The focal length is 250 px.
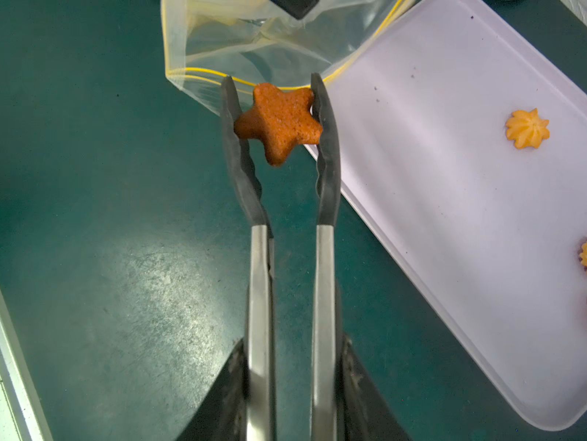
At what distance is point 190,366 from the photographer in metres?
0.24

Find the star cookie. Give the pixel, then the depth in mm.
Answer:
(279, 121), 113 mm

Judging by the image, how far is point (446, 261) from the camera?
25.6cm

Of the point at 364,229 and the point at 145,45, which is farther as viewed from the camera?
the point at 145,45

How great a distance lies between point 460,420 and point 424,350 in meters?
0.06

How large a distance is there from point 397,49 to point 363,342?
0.32m

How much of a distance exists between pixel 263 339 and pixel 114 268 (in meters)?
0.26

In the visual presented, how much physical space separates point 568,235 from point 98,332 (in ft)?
1.62

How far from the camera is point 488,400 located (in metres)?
0.23

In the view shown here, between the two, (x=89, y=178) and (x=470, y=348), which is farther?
(x=89, y=178)

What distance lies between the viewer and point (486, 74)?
29.5 cm

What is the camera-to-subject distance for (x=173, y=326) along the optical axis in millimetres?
252

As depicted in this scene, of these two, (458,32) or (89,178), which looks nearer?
(89,178)

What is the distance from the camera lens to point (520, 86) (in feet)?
0.96

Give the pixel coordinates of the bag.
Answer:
[251,43]

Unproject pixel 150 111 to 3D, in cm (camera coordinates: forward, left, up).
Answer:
(29.8, 17.6, 12.5)

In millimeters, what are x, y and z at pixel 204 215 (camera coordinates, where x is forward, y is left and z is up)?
(272, 99, 5)

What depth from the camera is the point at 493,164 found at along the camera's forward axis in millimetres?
274

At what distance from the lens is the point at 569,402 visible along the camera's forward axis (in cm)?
23.1
